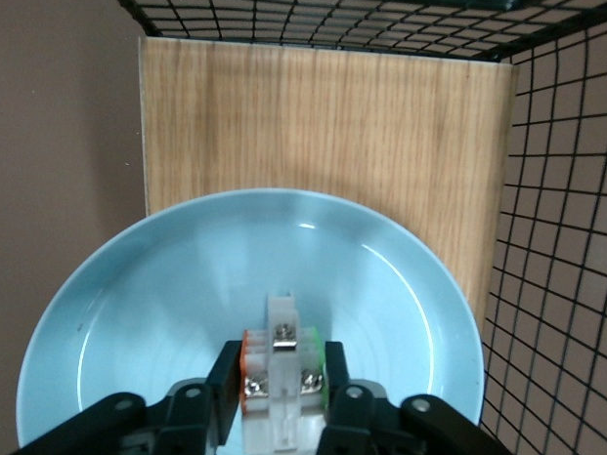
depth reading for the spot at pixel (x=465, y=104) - 161mm.
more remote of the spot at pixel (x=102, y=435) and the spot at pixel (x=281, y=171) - The spot at pixel (x=281, y=171).
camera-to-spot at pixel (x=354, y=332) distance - 166mm.
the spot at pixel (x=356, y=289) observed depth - 161mm.
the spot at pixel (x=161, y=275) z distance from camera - 150mm.
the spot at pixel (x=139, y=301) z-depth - 151mm.
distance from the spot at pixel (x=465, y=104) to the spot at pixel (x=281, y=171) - 84mm.
